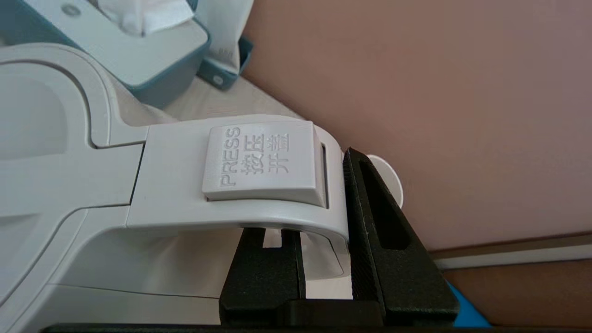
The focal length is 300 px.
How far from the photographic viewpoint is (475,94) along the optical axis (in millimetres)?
375

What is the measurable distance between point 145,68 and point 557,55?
41.7cm

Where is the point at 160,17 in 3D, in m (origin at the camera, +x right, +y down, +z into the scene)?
(-0.129, -0.141, 0.279)

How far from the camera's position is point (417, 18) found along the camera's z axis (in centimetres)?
32.1

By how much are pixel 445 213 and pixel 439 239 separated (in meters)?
0.127

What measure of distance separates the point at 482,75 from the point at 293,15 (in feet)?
0.775

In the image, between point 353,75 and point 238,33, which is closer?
point 238,33

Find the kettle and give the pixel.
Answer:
(92, 184)

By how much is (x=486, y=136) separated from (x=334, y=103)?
222mm

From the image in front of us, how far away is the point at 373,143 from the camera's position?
1.618 feet

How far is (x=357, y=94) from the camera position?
0.420 meters

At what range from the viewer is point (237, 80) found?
42.9cm

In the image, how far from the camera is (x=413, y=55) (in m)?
0.355

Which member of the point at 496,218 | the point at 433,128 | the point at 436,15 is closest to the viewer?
the point at 436,15

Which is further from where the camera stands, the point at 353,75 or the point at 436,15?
the point at 353,75

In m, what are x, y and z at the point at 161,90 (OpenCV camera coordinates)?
(-0.134, -0.076, 0.295)

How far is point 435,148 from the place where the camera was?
1.529 feet

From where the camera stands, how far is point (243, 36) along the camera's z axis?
15.33 inches
